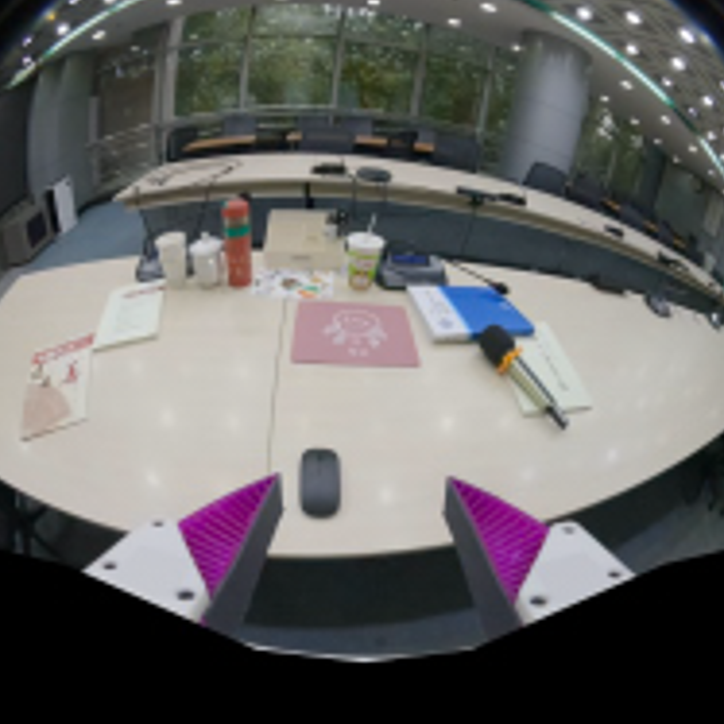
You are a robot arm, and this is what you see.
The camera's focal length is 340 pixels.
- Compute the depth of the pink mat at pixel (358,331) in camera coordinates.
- Approximately 74.0 cm.
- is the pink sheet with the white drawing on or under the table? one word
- On
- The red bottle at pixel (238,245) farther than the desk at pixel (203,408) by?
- Approximately 20.0 cm.
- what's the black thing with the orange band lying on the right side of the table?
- a microphone
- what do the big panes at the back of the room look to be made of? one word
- Glass
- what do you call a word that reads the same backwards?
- a palindrome
